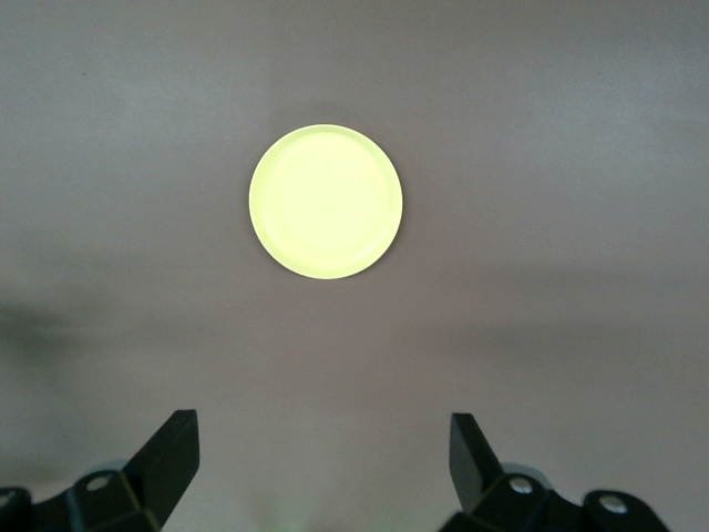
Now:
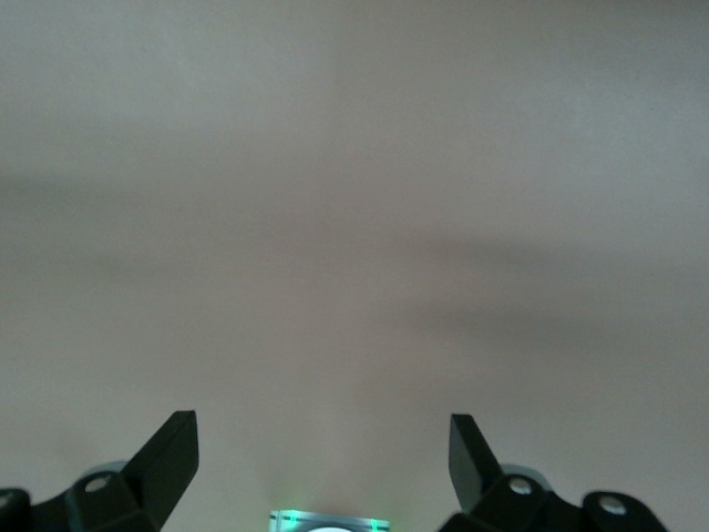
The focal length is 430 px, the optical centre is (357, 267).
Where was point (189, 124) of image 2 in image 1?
[136, 143]
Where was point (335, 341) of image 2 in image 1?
[306, 349]
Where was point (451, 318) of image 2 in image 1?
[423, 313]
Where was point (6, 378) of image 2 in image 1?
out of view
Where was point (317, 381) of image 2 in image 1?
[293, 394]
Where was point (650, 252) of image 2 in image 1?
[624, 221]
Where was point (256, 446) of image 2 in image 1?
[239, 469]
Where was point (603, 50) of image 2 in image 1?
[537, 19]
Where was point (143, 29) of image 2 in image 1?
[82, 56]
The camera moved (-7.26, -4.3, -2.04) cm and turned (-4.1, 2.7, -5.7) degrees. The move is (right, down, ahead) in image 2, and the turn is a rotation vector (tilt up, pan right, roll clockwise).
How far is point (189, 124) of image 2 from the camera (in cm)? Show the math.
Same point in image 1: (136, 143)
Lens distortion: small
With the camera's turn undone = (136, 143) rotated by (4.1, -2.7, 5.7) degrees = (119, 82)
Disparity in x = 119 - 189 = -70 px
Pixels from centre = 119 - 357 = -238 px
Depth = (focal length * move right - pixels from centre * move ahead) / disparity = (430 * (-7.26) - (-238) * (-2.04)) / (-70) = (-3121.8 - 485.52) / (-70) = -3607.32 / (-70) = 51.5 cm
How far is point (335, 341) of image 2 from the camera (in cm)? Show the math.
Same point in image 1: (306, 349)
Lens distortion: small
With the camera's turn undone = (306, 349) rotated by (4.1, -2.7, 5.7) degrees = (280, 312)
Disparity in x = 280 - 335 = -55 px
Pixels from centre = 280 - 357 = -77 px
Depth = (focal length * move right - pixels from centre * move ahead) / disparity = (430 * (-7.26) - (-77) * (-2.04)) / (-55) = (-3121.8 - 157.08) / (-55) = -3278.88 / (-55) = 59.6 cm
